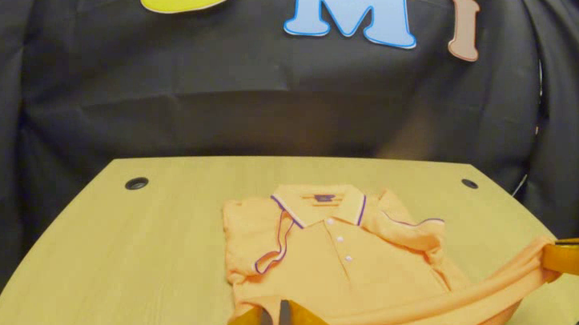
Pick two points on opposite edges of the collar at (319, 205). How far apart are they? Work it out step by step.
Real size ≈ 15.7 cm
Edges: (279, 206), (365, 205)
Size in the image = √((365 - 279)² + (206 - 205)²) = 86 px
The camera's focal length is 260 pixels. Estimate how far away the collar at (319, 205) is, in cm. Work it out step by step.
Depth = focal length × real size / size in the image = 260 × 15.7 / 86 = 47.5 cm
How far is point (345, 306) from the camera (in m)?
0.267
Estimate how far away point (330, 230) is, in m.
0.392
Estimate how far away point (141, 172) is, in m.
0.592
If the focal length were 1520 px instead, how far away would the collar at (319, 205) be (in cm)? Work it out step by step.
Depth = focal length × real size / size in the image = 1520 × 15.7 / 86 = 277.5 cm
